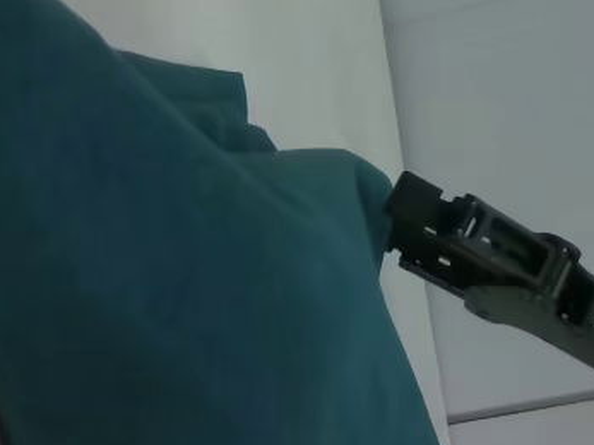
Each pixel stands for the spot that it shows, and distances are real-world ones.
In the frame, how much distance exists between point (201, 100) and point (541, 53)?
0.52 m

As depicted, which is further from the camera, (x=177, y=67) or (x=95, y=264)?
(x=177, y=67)

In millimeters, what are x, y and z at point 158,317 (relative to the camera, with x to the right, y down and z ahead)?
(-34, 24, 264)

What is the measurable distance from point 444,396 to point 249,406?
618mm

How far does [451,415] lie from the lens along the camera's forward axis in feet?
2.82

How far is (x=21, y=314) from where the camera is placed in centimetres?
26.3

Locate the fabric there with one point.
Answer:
[341,218]

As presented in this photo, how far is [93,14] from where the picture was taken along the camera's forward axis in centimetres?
38.2

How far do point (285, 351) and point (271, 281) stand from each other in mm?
19

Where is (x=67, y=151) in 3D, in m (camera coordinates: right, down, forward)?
(-0.057, -0.018, 0.264)

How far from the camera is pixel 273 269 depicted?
0.28m

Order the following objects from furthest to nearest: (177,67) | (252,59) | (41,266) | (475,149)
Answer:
(475,149) > (252,59) > (177,67) > (41,266)

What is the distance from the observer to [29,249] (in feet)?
0.85

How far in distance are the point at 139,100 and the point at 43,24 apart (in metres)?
0.03

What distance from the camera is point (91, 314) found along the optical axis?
0.856 ft

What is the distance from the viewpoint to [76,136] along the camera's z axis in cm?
26.5

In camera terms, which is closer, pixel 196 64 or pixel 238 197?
pixel 238 197

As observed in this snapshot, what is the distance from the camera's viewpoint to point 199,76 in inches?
17.95
